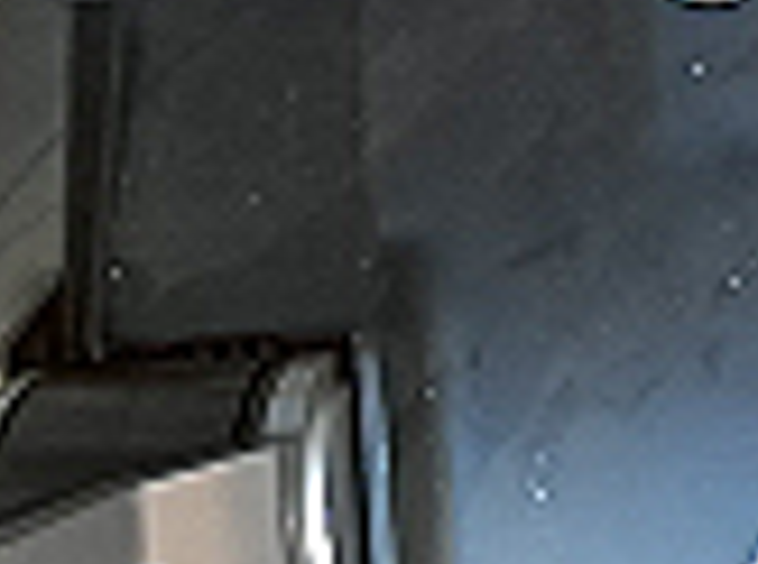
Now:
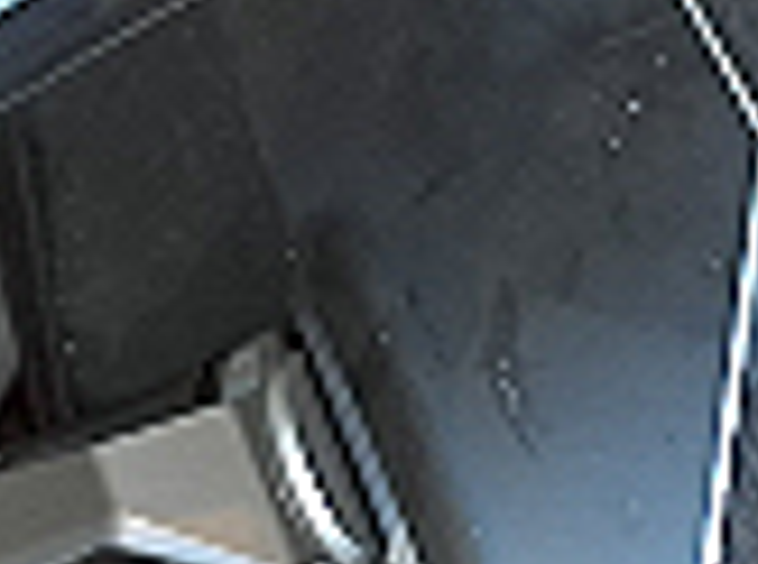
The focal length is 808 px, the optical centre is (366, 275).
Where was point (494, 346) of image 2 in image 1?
[537, 438]
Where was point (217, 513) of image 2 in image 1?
[233, 563]
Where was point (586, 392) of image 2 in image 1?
[616, 517]
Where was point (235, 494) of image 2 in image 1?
[254, 546]
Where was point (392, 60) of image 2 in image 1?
[534, 107]
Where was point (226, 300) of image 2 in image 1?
[284, 284]
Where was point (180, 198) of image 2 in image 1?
[267, 161]
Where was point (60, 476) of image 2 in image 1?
[103, 523]
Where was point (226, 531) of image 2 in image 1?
out of view
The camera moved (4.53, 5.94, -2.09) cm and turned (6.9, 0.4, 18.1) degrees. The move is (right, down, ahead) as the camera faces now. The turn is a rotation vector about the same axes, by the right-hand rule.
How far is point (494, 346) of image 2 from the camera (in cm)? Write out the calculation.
Same point in image 1: (537, 438)
Lens distortion: small
With the camera's turn undone = (537, 438) rotated by (-6.9, -0.4, -18.1) degrees = (595, 477)
Shift in y = 477 − 346 = 131 px
Pixels from centre = 477 − 275 = 202 px
Depth = (focal length × move down − pixels from centre × move ahead) / shift = (808 × 5.94 − 202 × (-2.09)) / 131 = (4799.52 − (-422.18)) / 131 = 5221.7 / 131 = 39.9 cm
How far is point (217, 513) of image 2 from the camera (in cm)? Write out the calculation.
Same point in image 1: (233, 563)
Lens distortion: small
With the camera's turn undone = (233, 563) rotated by (-6.9, -0.4, -18.1) degrees = (337, 707)
Shift in y = 707 − 513 = 194 px
Pixels from centre = 707 − 275 = 432 px
Depth = (focal length × move down − pixels from centre × move ahead) / shift = (808 × 5.94 − 432 × (-2.09)) / 194 = (4799.52 − (-902.88)) / 194 = 5702.4 / 194 = 29.4 cm
